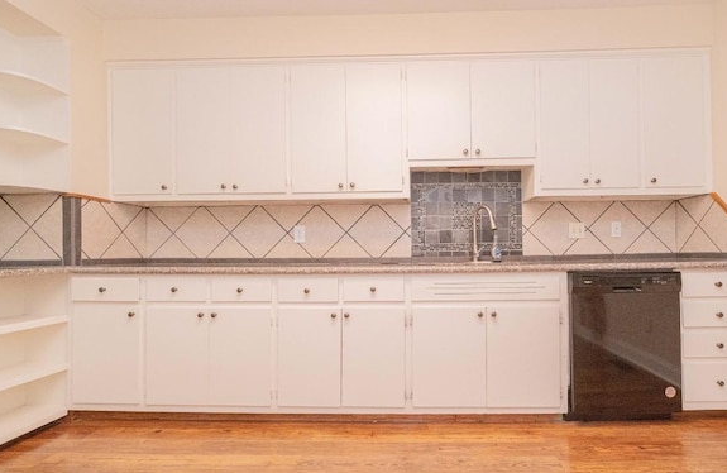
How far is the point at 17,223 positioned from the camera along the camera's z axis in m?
2.81

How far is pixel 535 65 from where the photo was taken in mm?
2962

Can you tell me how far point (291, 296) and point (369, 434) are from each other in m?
0.88

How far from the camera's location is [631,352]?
97.9 inches

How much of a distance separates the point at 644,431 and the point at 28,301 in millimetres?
3590

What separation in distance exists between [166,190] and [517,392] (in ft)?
8.42

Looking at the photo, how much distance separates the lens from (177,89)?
10.2ft

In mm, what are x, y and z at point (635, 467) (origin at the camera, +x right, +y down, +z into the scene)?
(1226, 1040, 2012)

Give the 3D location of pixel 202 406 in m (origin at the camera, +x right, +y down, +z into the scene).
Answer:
(-0.94, 0.99, 2.69)

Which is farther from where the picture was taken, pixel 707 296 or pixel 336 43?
pixel 336 43

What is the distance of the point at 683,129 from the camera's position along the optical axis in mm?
2892

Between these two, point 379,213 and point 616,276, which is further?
point 379,213

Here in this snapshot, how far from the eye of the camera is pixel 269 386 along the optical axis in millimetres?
2663

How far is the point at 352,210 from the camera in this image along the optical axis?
3353mm

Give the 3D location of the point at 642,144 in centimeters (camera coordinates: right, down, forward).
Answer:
(181, -59, 291)

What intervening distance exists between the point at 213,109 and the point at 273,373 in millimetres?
1768

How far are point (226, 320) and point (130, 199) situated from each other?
1159 mm

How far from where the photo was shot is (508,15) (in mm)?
2991

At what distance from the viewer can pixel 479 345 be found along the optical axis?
258 cm

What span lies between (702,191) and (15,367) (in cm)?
431

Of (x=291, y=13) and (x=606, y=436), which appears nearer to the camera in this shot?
(x=606, y=436)
